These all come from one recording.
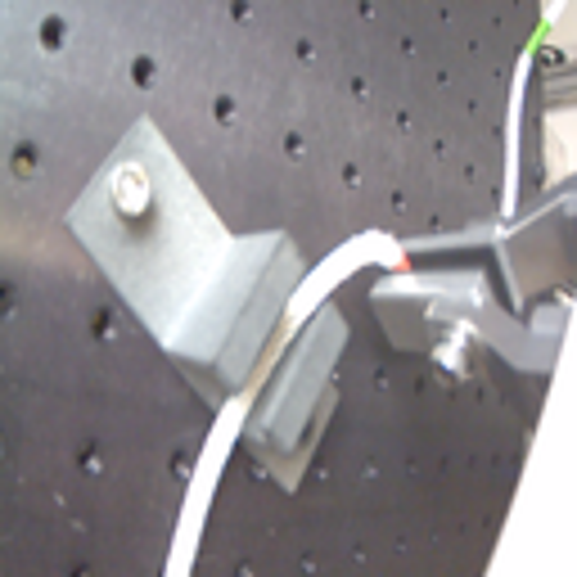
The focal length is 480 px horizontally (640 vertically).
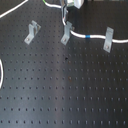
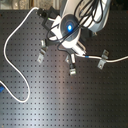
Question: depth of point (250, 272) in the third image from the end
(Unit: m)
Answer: ~0.105 m.

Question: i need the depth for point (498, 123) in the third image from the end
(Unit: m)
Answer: ~0.222 m.

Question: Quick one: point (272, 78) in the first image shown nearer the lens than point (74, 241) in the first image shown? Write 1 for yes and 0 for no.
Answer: 0

